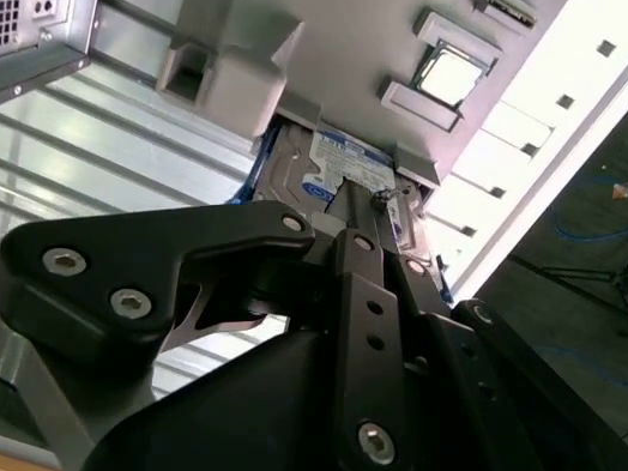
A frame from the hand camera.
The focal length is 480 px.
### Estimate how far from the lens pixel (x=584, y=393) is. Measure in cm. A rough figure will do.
151 cm.

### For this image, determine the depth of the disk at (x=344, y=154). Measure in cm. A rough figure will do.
30 cm.

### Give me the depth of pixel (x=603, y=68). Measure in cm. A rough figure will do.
31 cm.

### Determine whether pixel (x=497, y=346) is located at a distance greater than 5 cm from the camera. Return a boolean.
True

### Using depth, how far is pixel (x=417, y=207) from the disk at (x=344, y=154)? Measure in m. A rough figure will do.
0.06 m.

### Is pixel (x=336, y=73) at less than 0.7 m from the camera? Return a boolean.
True

